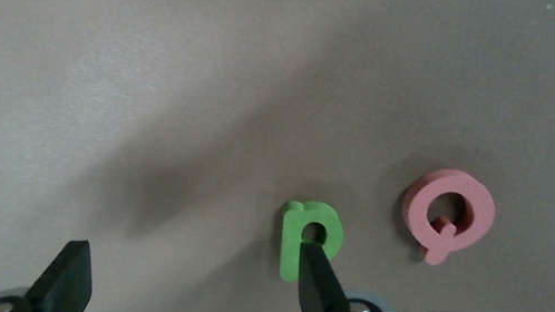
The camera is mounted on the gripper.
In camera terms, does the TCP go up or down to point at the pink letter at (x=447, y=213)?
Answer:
up
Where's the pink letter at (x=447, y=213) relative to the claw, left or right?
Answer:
right
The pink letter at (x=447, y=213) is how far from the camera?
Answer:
approx. 6.9 inches
